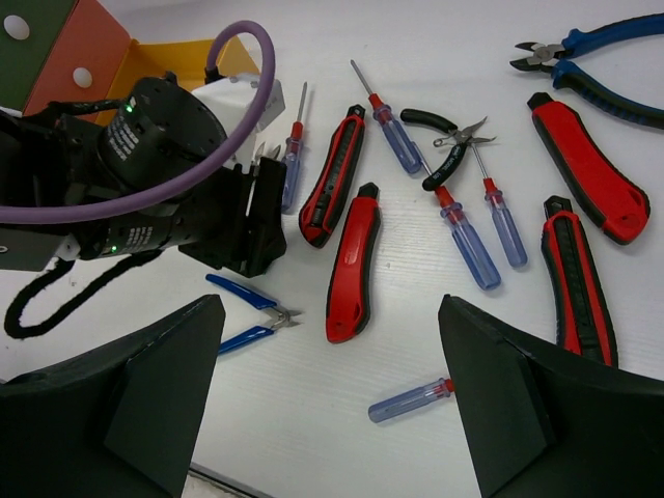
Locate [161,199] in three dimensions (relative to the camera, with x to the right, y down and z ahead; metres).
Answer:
(-0.088, -0.025, 0.215)

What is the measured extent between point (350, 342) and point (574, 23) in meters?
0.374

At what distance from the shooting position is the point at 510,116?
0.383 metres

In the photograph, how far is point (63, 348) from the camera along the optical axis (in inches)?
19.47

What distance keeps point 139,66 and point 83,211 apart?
445mm

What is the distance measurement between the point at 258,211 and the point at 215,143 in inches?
4.27

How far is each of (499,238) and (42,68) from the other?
0.494 m

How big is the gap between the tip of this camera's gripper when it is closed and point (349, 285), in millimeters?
218

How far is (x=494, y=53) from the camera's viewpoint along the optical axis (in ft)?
1.346

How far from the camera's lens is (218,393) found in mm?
401

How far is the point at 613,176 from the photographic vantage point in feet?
1.038

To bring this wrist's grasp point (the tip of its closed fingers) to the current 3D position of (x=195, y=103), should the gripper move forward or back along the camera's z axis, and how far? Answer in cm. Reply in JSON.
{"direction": "forward", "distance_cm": 7.9}

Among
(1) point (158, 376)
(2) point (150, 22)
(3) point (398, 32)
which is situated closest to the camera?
(1) point (158, 376)

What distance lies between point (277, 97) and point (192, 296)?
0.245m

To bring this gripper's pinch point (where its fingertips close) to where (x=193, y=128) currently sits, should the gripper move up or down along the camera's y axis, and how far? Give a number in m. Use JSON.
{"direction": "up", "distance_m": 0.086}

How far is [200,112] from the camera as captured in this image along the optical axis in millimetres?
229

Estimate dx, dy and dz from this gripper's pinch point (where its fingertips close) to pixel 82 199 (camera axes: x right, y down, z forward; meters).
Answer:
(-0.129, -0.046, 0.063)

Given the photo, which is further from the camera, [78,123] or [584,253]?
[584,253]

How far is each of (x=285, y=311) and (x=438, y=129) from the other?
23.5 centimetres

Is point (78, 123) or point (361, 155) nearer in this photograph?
point (78, 123)

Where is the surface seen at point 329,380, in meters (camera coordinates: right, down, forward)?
(0.001, 0.119, 0.367)

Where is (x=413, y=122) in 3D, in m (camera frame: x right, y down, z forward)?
(0.087, -0.128, 0.418)

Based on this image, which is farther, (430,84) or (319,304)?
(430,84)

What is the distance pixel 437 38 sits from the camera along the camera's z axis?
1.447ft

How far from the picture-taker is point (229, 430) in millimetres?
385

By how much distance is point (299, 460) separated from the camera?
354mm

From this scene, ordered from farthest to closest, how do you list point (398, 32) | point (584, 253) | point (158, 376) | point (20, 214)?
point (398, 32), point (584, 253), point (20, 214), point (158, 376)
